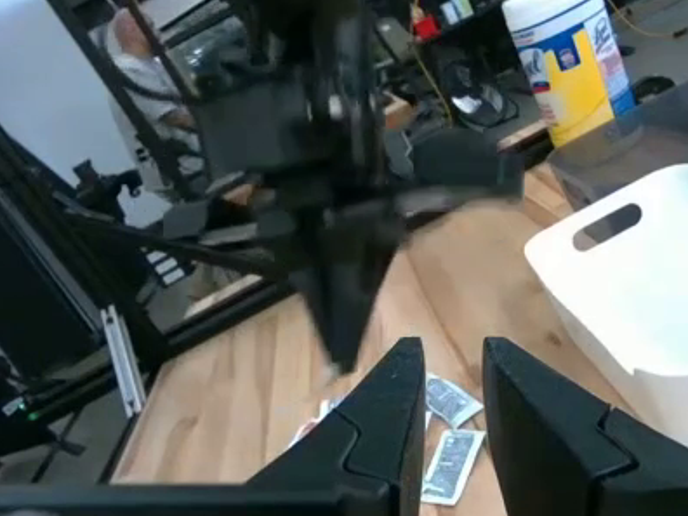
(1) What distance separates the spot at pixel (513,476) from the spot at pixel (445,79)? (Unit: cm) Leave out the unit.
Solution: 406.8
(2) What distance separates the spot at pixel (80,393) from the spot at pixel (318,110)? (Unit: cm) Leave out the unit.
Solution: 75.0
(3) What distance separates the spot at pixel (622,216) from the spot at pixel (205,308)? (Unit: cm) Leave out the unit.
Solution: 62.5
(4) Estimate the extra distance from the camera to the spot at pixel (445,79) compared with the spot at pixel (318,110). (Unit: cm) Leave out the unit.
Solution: 364.9
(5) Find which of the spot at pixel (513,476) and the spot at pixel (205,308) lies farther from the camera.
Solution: spot at pixel (205,308)
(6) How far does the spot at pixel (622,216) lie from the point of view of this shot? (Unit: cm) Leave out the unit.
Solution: 40.3
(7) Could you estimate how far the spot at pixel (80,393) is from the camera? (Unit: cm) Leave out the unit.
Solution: 85.0
